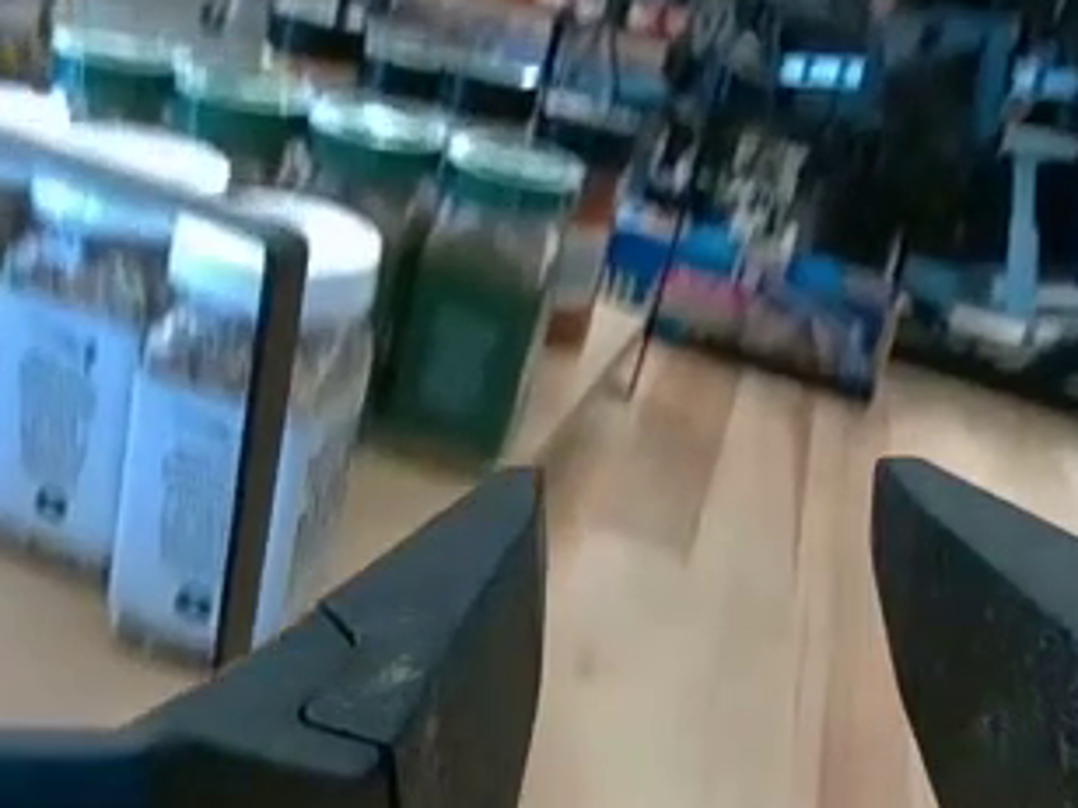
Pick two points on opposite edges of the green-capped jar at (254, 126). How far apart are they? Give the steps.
Real size ≈ 4.1 cm
Edges: (172, 113), (303, 135)
Apparent size = sqrt((303 - 172)^2 + (135 - 113)^2) = 133 px
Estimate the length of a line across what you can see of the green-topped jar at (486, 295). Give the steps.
Real size ≈ 4.5 cm
Edges: (413, 277), (545, 310)
Apparent size = sqrt((545 - 413)^2 + (310 - 277)^2) = 136 px
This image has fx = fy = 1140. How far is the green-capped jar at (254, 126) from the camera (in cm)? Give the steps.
Distance = focal length * real size / apparent size = 1140 * 4.1 / 133 = 35.1 cm
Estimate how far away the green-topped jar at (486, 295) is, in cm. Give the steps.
Distance = focal length * real size / apparent size = 1140 * 4.5 / 136 = 37.7 cm
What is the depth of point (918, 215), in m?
0.706
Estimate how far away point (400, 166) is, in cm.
36.8
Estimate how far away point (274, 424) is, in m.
0.187
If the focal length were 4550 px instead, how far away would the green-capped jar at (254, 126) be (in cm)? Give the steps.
Distance = focal length * real size / apparent size = 4550 * 4.1 / 133 = 140.3 cm
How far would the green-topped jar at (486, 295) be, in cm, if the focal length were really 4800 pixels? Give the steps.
Distance = focal length * real size / apparent size = 4800 * 4.5 / 136 = 158.8 cm
